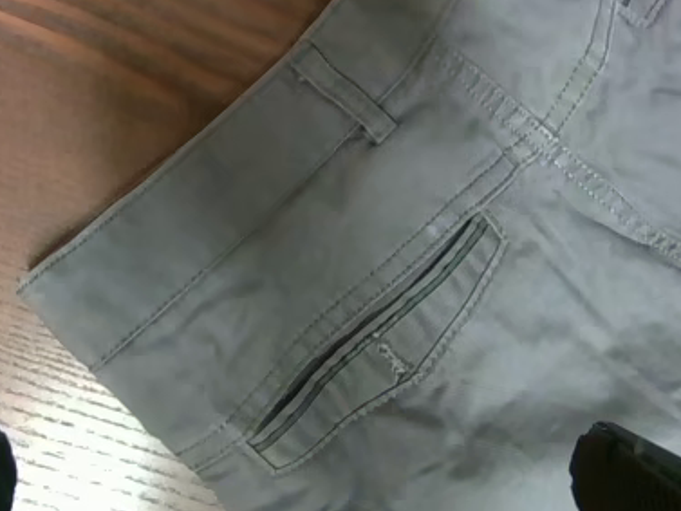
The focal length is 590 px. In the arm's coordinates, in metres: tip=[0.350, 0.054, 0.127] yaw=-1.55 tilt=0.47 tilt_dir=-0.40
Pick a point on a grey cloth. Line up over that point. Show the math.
Grey cloth: at (501, 237)
Where the gripper would land: (220, 324)
Error right in the image ≈ 0.120 m
Error up in the image ≈ 0.035 m
Image right, in the arm's axes = (cos(yaw), sin(yaw)) = (cos(-1.55), sin(-1.55)) = (0.021, -1.000)
Image up, in the arm's axes = (-sin(yaw), cos(yaw)) = (1.000, 0.021)
Move = error right * image right + error up * image up = 0.120 * (0.021, -1.000) + 0.035 * (1.000, 0.021) = (0.038, -0.119) m
Goal = tip + move = (0.350, 0.054) + (0.038, -0.119) = (0.388, -0.065) m
Length of the move = sqrt(0.038^2 + (-0.119)^2) = 0.125 m
Lined up to begin with (within 0.02 m)? 0.125 >= 0.02, so no
